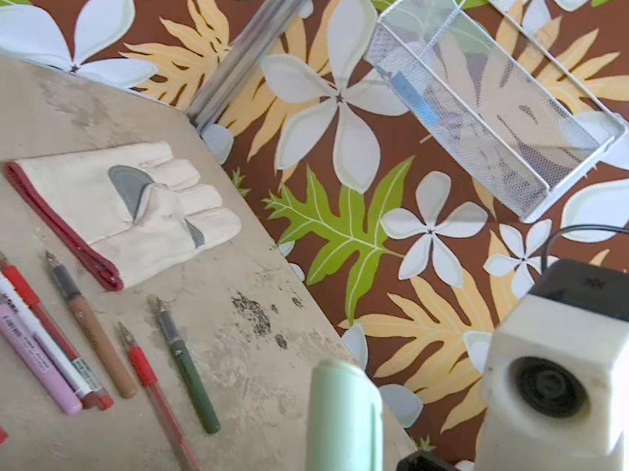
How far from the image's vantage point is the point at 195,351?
16.85 inches

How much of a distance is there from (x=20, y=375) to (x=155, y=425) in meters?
0.094

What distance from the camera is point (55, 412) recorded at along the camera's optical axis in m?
0.297

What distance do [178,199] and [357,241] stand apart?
28.8cm

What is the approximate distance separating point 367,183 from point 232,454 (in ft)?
1.450

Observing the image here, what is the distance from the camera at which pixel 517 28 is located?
62.9 centimetres

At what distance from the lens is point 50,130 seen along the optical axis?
49.1 cm

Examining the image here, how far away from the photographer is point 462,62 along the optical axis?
0.657 metres

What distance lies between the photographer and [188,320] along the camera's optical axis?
44.8 centimetres

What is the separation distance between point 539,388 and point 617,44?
593 millimetres

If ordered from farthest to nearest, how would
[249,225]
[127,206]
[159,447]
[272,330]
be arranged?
[249,225]
[272,330]
[127,206]
[159,447]

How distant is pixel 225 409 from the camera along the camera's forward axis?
15.90 inches

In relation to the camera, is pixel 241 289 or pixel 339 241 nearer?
pixel 241 289

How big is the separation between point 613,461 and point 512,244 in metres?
0.533

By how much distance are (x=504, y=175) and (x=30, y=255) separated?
44.1 centimetres

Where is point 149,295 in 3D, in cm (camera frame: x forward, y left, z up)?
(43.4, 14.8, -5.2)

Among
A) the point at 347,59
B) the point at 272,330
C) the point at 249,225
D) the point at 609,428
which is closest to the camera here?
the point at 609,428

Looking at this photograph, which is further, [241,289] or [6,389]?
[241,289]

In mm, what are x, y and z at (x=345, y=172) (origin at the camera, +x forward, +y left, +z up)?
(736, -48, 84)

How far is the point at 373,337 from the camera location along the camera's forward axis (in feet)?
2.350

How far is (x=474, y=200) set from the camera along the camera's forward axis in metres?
0.649

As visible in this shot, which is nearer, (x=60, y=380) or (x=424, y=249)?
(x=60, y=380)

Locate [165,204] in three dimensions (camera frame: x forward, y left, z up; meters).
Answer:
(0.512, 0.153, 0.027)
